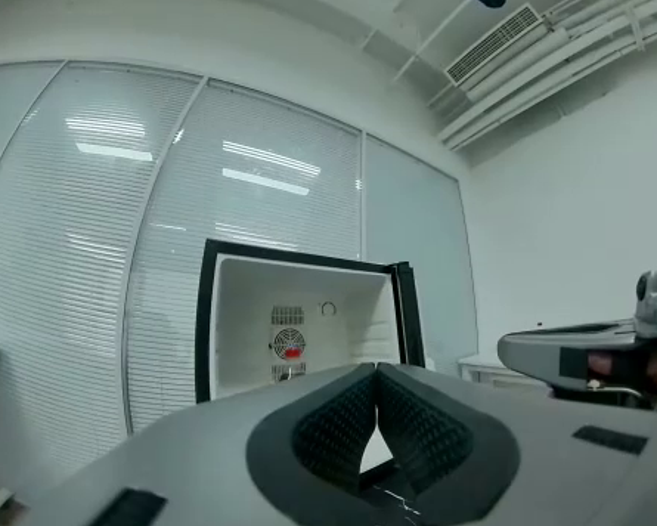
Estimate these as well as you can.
| further back: the point at column 396, row 356 or the point at column 496, row 392 | The point at column 396, row 356. |
| depth excess of the point at column 476, row 223 over the point at column 309, row 318 | 45 inches. |
| 3D dist the point at column 476, row 223 to the point at column 496, row 392 | 86 inches. |
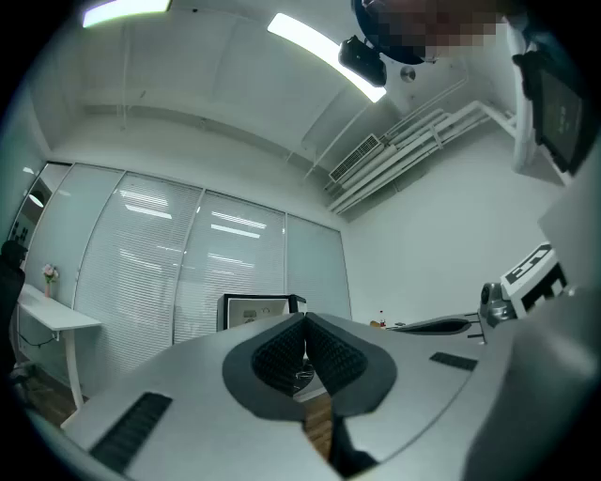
| further back: the point at column 362, row 187 or the point at column 247, row 200 | The point at column 362, row 187. |
| depth excess of the point at column 218, row 120 over the point at column 314, row 346 | 56 inches. |
| 3D dist the point at column 387, row 302 to the point at column 362, row 187 | 71 inches. |
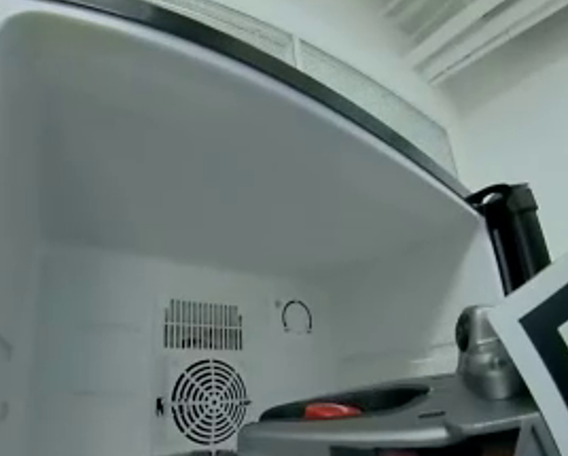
| further back: the point at column 143, row 300 or the point at column 357, row 121 | The point at column 143, row 300. |
| depth excess of the point at column 340, row 15 over the point at column 306, row 276 | 52 inches. |
| 3D dist the point at column 229, row 230 to the point at column 340, row 15 | 75 inches. |
